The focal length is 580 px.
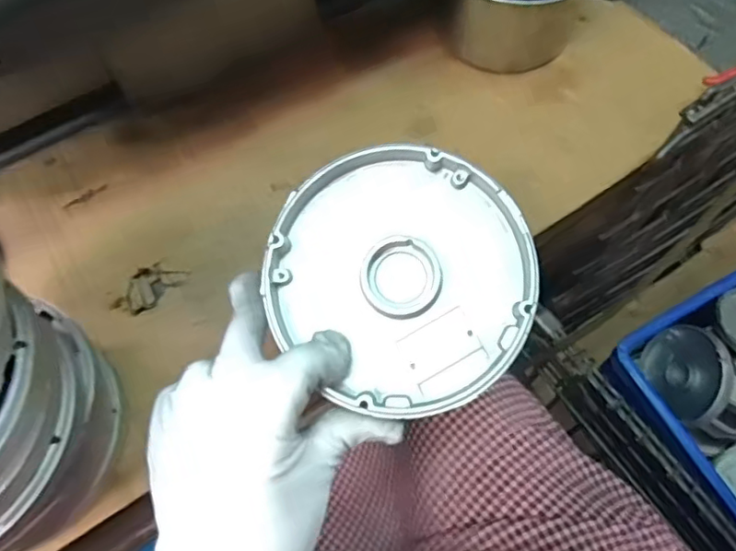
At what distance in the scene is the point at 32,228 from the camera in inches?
18.61

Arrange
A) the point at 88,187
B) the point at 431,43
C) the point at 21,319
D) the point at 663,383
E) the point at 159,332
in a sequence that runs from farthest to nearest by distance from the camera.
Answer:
the point at 663,383 > the point at 431,43 > the point at 88,187 > the point at 159,332 > the point at 21,319

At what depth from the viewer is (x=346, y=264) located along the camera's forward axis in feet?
1.072

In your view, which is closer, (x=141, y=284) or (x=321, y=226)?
(x=321, y=226)

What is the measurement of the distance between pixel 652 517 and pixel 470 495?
0.144 metres

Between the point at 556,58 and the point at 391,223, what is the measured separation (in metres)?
0.321

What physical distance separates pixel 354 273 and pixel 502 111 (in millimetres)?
265

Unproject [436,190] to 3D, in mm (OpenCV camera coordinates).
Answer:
(39, -48, 324)

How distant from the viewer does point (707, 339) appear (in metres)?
0.768

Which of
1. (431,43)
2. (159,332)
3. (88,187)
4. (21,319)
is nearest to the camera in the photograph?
(21,319)

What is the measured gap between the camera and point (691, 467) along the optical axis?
0.723m

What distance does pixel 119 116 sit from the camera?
19.71 inches

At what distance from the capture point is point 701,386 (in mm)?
767

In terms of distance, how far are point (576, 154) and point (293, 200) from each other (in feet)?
0.928

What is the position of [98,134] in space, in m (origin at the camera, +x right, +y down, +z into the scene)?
(-0.223, -0.119, 0.502)

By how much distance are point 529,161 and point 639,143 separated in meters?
0.093

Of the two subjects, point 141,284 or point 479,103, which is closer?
point 141,284

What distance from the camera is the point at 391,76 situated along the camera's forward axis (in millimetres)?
520

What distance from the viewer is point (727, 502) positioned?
0.702 m

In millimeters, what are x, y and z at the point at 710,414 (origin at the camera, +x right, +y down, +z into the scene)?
(465, 187, 761)

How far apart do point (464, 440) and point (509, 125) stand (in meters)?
0.277

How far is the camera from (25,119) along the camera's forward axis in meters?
0.469

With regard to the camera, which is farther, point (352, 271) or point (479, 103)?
point (479, 103)
